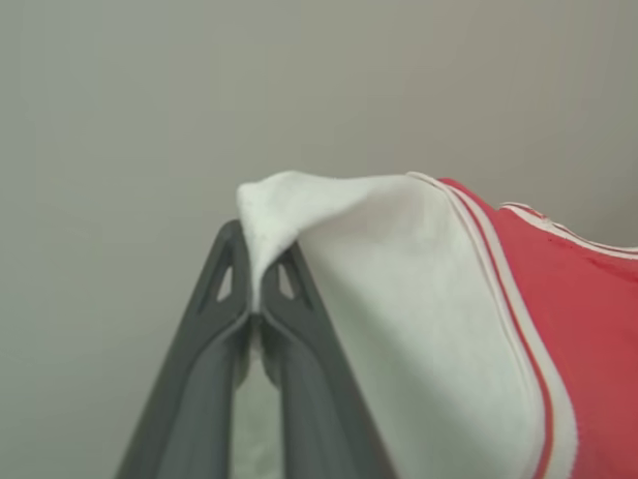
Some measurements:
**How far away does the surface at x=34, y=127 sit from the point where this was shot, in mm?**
291 millimetres

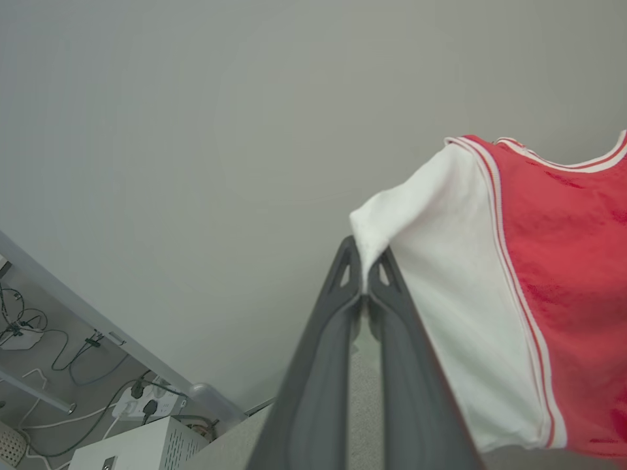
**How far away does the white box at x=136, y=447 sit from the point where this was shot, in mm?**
727 millimetres

